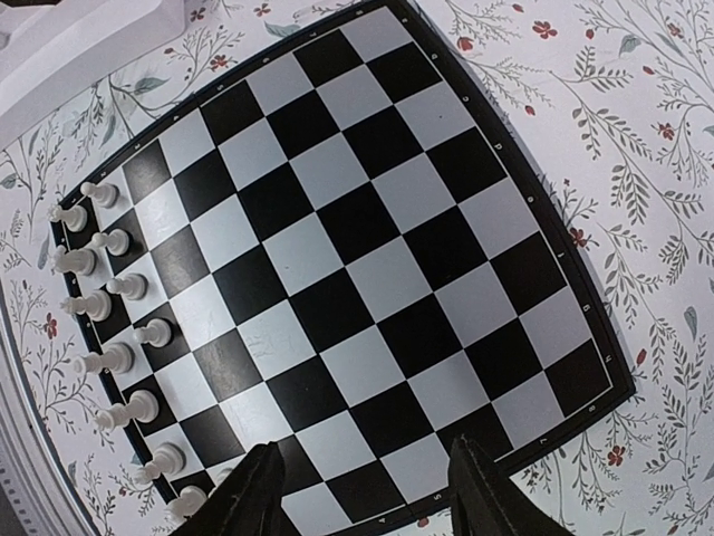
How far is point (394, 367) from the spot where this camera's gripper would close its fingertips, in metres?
0.088

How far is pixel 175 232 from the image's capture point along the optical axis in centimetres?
19.6

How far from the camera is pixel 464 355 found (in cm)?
17.6

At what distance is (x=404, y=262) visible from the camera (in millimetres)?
182

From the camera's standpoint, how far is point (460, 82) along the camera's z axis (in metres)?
0.186

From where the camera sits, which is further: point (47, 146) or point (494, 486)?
point (47, 146)

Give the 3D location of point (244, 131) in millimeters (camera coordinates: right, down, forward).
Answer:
(-63, -74, 196)

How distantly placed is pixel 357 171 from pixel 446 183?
4.5 cm

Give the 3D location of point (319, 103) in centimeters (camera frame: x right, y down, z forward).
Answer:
(-2.1, -8.8, 19.3)

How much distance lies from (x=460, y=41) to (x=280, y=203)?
0.150 metres

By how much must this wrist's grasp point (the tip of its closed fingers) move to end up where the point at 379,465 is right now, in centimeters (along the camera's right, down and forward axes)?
(0.9, 5.0, 8.4)

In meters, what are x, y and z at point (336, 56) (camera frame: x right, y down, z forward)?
(-0.013, -0.119, 0.194)

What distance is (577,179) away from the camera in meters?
0.192

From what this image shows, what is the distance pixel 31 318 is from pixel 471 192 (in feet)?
1.084

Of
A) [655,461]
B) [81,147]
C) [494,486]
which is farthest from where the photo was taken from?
[81,147]

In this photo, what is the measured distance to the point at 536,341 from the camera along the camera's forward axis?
6.82 inches

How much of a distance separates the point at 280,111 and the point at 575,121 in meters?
0.174

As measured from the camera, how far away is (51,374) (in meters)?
0.219

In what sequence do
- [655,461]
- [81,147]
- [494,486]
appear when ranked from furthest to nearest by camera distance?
[81,147], [655,461], [494,486]

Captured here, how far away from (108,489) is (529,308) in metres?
0.312

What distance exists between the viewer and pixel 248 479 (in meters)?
0.074

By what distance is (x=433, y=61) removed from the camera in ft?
0.617

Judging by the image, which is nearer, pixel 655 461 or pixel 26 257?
pixel 655 461

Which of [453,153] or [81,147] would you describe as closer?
[453,153]

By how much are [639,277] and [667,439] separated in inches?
4.44

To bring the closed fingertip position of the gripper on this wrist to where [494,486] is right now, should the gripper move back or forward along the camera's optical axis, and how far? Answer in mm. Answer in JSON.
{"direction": "back", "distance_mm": 25}

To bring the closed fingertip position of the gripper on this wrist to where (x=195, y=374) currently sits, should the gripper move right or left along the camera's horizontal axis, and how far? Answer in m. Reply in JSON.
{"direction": "left", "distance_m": 0.090}
